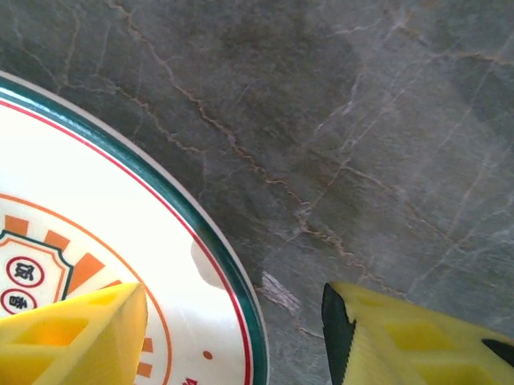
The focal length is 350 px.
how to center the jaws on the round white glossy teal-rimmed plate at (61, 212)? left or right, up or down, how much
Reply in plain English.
The offset is 4.5 centimeters to the left and 2.2 centimeters up.
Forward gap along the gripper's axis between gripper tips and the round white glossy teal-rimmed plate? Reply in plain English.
Approx. 0.9 centimeters.
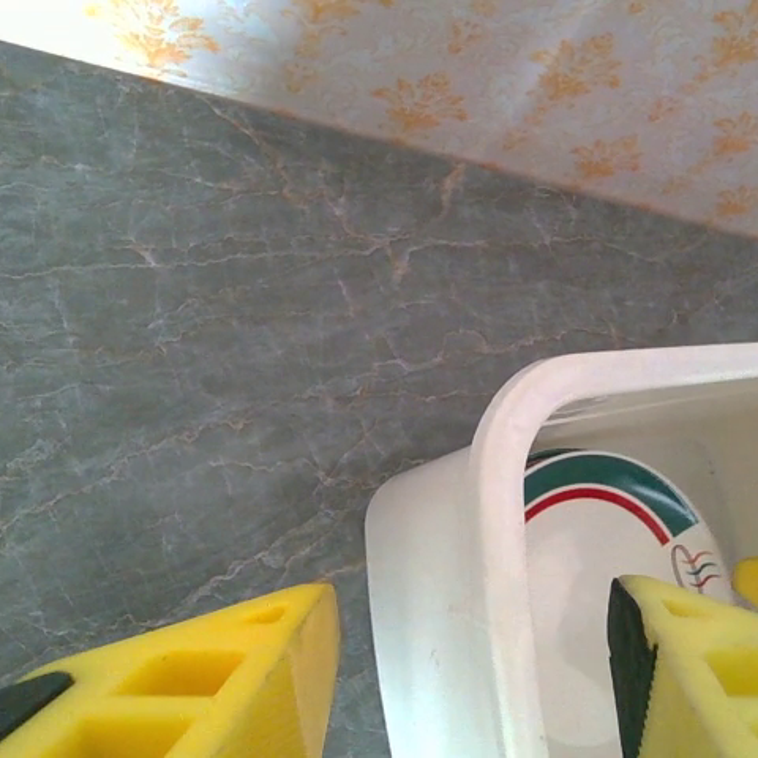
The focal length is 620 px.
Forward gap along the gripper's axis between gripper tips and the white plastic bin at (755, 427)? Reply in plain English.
Approx. 30.1 centimeters.
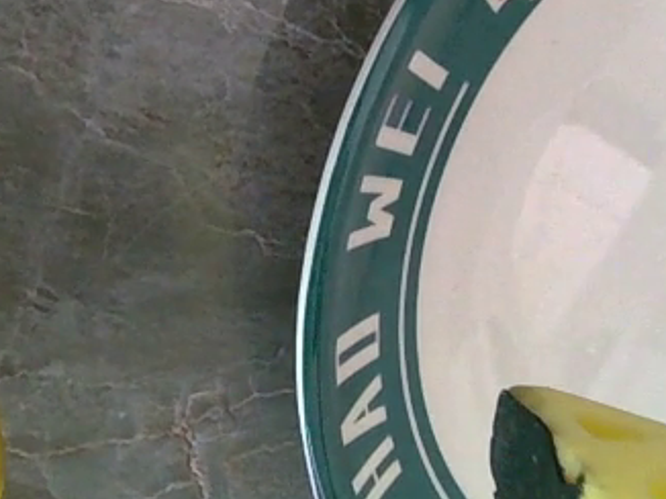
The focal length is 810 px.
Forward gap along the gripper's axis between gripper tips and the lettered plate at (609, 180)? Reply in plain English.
Approx. 4.5 centimeters.
